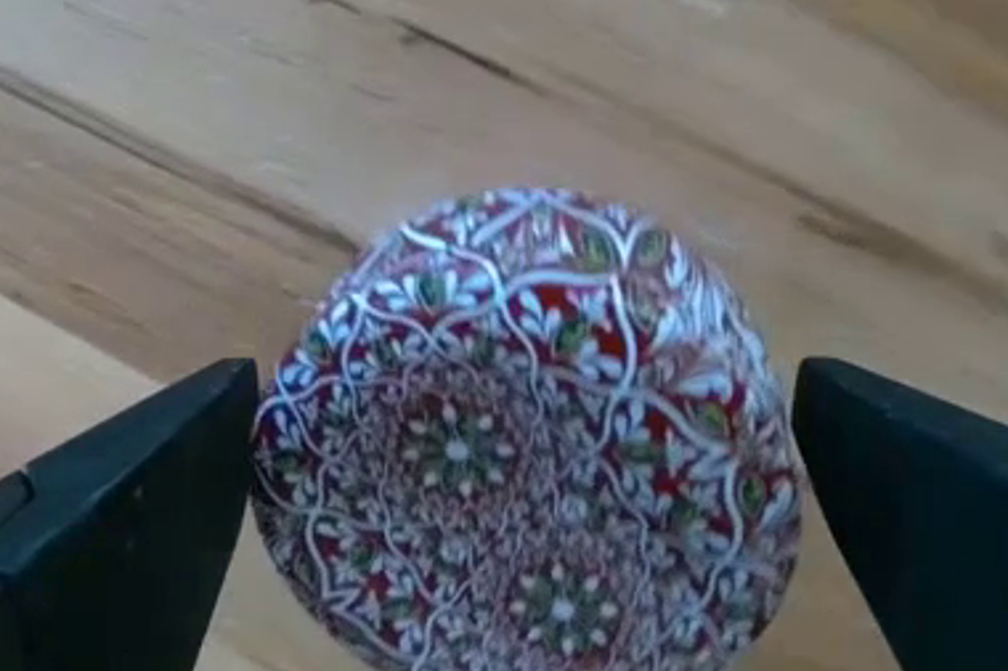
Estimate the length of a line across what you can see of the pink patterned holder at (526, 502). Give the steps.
Real size ≈ 5.7 cm
Opposite edges: (256, 463), (789, 443)
Apparent size = sqrt((789 - 256)^2 + (463 - 443)^2) = 533 px
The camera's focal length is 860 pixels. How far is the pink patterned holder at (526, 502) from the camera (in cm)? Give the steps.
Distance = focal length * real size / apparent size = 860 * 5.7 / 533 = 9.2 cm
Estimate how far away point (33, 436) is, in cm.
15.0
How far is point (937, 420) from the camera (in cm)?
8.5
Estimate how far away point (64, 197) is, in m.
0.130
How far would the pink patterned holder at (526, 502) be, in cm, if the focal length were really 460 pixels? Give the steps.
Distance = focal length * real size / apparent size = 460 * 5.7 / 533 = 4.9 cm
